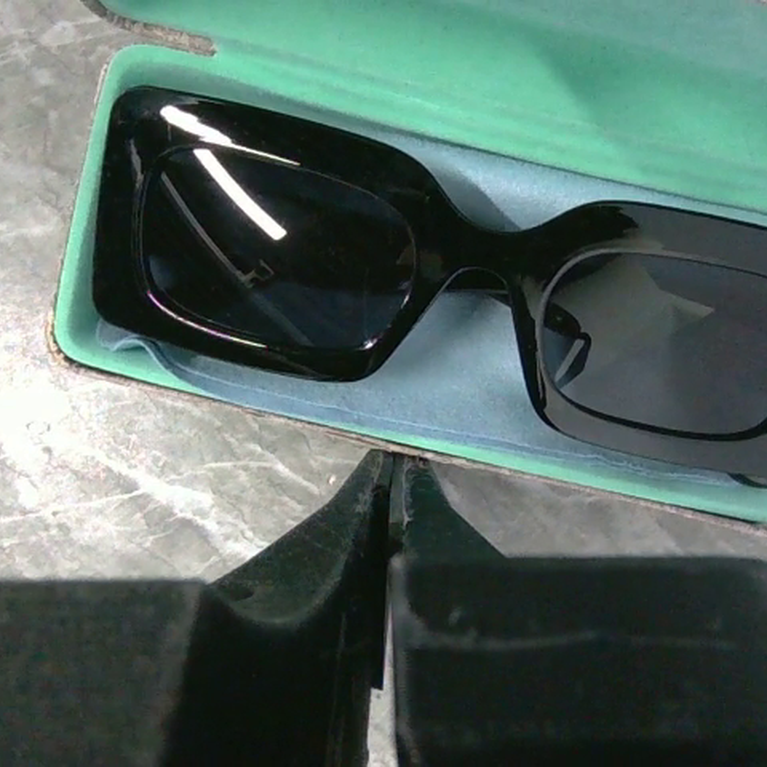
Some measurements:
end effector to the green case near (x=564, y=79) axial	2.1 cm.
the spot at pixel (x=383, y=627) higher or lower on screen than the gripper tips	Lower.
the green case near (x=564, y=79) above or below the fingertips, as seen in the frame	Above.
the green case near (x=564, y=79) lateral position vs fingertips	Right 2.7 cm.
